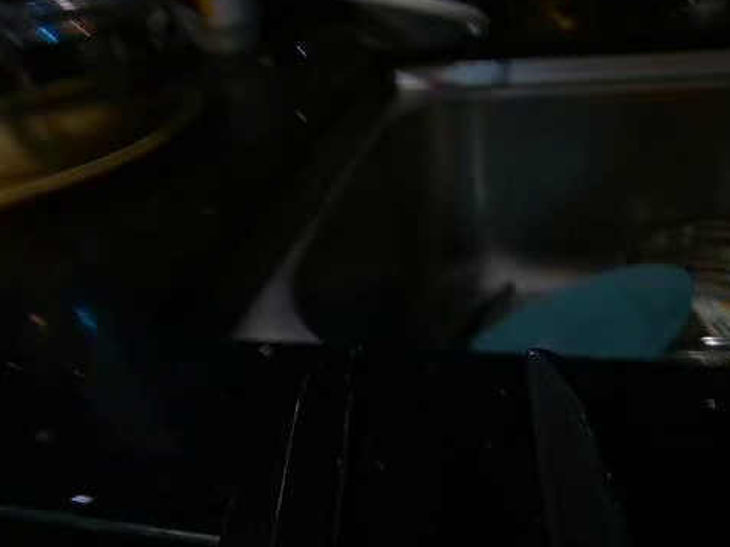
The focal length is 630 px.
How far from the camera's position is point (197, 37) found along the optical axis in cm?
59.6

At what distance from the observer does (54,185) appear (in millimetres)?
303

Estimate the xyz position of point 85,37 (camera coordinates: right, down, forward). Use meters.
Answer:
(-0.138, -0.116, 0.312)

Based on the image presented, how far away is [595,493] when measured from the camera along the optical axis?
71mm

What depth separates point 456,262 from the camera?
0.573 metres

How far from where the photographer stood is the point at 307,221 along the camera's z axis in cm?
33.9

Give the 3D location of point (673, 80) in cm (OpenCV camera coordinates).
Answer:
(24.6, -15.4, 48.7)

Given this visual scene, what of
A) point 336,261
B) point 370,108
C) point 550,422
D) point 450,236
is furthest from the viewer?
point 450,236

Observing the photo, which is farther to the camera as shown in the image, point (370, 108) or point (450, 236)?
point (450, 236)

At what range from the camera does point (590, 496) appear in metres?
0.072

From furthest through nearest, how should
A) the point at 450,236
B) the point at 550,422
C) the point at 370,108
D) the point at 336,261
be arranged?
1. the point at 450,236
2. the point at 370,108
3. the point at 336,261
4. the point at 550,422

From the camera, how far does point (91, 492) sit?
150 millimetres

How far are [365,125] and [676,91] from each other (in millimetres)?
252

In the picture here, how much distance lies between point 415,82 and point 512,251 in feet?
0.584

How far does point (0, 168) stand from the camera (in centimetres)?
32.7

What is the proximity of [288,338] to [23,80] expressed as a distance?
187mm

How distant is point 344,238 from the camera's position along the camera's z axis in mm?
378

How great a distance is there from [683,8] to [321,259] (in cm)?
40.3

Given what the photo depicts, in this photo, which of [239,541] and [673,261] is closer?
[239,541]

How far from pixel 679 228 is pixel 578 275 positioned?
3.79 inches

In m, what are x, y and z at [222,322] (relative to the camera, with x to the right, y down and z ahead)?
(-0.057, 0.020, 0.251)

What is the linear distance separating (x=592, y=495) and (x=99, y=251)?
0.781ft

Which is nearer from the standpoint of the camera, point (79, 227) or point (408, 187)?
point (79, 227)
